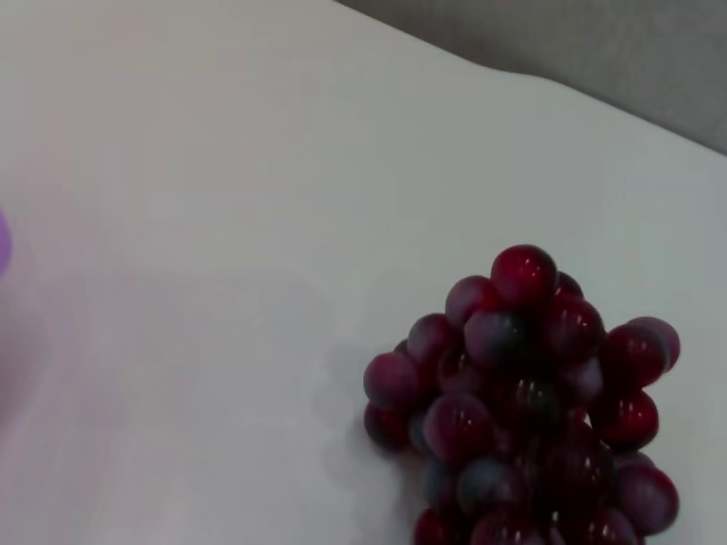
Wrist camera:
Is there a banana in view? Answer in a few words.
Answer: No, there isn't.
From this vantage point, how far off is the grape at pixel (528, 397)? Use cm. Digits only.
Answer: 19.3
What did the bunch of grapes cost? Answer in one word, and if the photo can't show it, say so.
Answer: Unknown
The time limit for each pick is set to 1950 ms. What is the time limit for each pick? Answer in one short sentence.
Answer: The time limit for each pick is 1950 ms.
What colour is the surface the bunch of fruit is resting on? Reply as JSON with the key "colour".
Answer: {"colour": "white"}
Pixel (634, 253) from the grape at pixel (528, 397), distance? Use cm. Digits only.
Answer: 18.7
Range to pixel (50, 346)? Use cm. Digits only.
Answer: 22.9
